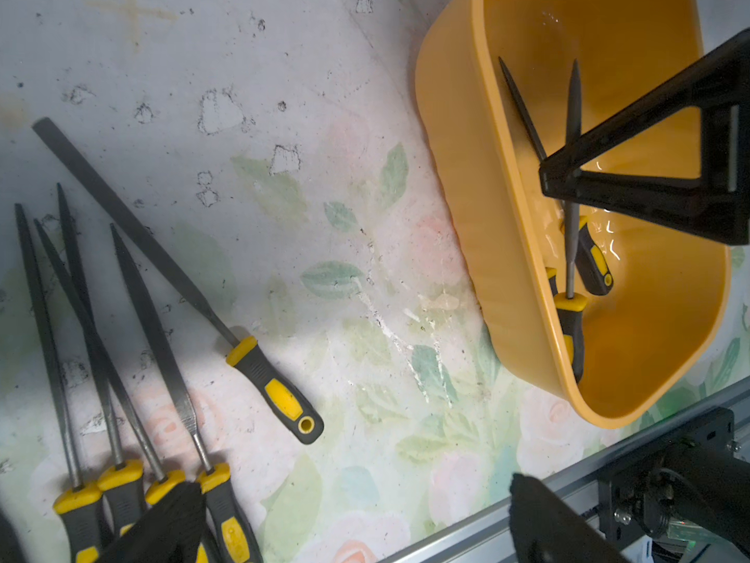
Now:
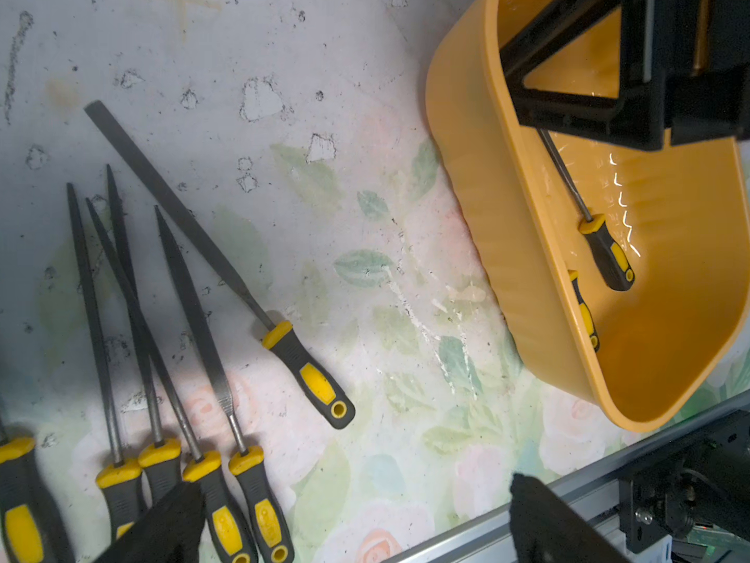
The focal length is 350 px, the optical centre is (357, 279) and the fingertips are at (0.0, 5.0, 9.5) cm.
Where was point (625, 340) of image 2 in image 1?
[602, 343]
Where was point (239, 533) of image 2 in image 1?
[205, 552]
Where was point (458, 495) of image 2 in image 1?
[434, 503]
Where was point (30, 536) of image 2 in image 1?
out of view
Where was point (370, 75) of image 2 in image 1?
[335, 83]
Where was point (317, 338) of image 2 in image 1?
[284, 352]
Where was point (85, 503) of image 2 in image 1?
[45, 528]
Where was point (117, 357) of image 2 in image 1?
[74, 378]
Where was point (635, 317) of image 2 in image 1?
[612, 321]
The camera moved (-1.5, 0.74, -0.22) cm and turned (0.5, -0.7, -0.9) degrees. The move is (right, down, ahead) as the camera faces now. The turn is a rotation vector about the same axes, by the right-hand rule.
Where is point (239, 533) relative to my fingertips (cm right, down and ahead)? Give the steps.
In image 1: (205, 552)
Lens distortion: small
With the camera's turn undone = (205, 552) rotated by (-0.5, 0.7, 0.9) degrees = (205, 553)
Shift in x = 205 - 239 = -34 px
Pixels from centre = 205 - 357 = -152 px
Depth = (focal length * move right - pixels from centre * move ahead) / shift = (350 * (-1.5) - (-152) * (-0.22)) / (-34) = (-525 - 33.44) / (-34) = -558.44 / (-34) = 16.4 cm
Right of the camera ~ -5.5 cm
Down from the camera ~ 11.1 cm
Offset = (right, down, depth) - fingertips = (-5.5, 11.1, 16.4) - (0.0, 5.0, 9.5) = (-5.5, 6.1, 6.9) cm
Between the fingers? no
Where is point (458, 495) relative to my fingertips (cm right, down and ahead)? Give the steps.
In image 1: (434, 503)
Lens distortion: small
With the camera's turn undone = (434, 503) rotated by (-0.5, 0.7, 0.9) degrees = (435, 509)
Shift in x = 435 - 458 = -23 px
Pixels from centre = 435 - 357 = 78 px
Depth = (focal length * move right - pixels from centre * move ahead) / shift = (350 * (-1.5) - 78 * (-0.22)) / (-23) = (-525 - (-17.16)) / (-23) = -507.84 / (-23) = 22.1 cm
Right of the camera ~ 6.4 cm
Down from the camera ~ 12.7 cm
Offset = (right, down, depth) - fingertips = (6.4, 12.7, 22.1) - (0.0, 5.0, 9.5) = (6.4, 7.7, 12.6) cm
Between the fingers? no
